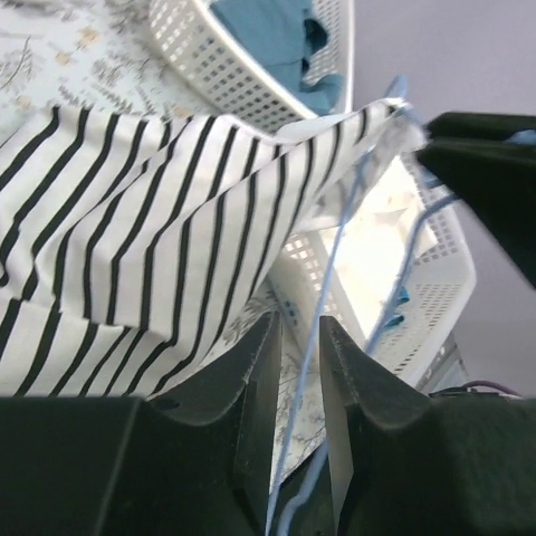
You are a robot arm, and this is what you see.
left or right to line up w/ the white basket at (191, 38)?
That's left.
how far till the fingertips are even with the white basket at (191, 38)
Estimated 31.7 centimeters.
Range to the blue cloth at (280, 32)?
The camera is 48.2 centimeters from the blue cloth at (280, 32).
In image terms, is the blue cloth at (280, 32) left of the end effector? Write 1 for yes and 0 for no.
1
